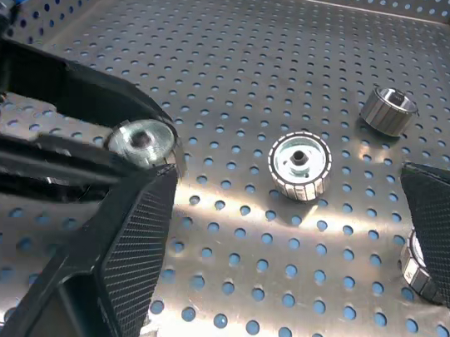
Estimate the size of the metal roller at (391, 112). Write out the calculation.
Real size ≈ 3.5 cm
Edge pixels: (370, 96), (407, 125)
Apparent size = √((407 - 370)² + (125 - 96)²) = 47 px
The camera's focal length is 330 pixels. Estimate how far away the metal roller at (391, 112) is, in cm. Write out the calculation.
Depth = focal length · real size / apparent size = 330 · 3.5 / 47 = 24.6 cm
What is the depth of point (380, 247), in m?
0.191
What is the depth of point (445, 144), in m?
0.256
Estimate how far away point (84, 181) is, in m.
0.123
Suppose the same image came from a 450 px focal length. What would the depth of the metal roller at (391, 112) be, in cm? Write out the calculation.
Depth = focal length · real size / apparent size = 450 · 3.5 / 47 = 33.5 cm
